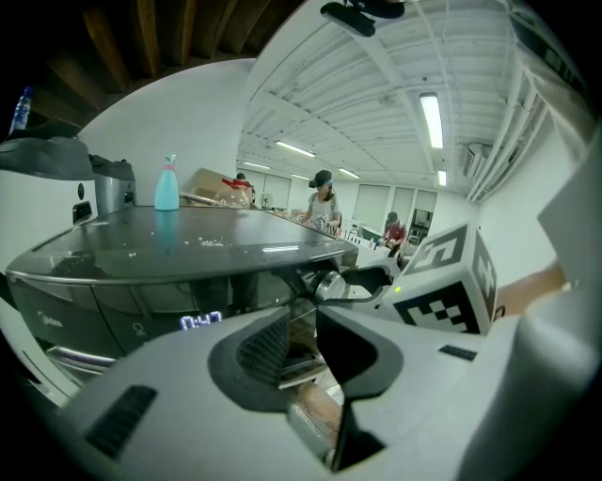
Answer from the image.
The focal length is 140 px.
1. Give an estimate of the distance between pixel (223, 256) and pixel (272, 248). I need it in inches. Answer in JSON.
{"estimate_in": 2.7}
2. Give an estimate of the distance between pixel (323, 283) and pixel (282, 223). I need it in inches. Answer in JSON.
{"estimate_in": 10.2}
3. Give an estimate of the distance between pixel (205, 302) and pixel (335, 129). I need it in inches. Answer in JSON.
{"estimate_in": 139.0}
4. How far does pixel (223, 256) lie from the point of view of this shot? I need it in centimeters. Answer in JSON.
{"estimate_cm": 14.5}
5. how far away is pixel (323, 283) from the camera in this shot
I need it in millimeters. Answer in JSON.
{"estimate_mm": 204}
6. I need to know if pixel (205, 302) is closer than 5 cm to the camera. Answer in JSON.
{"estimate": false}
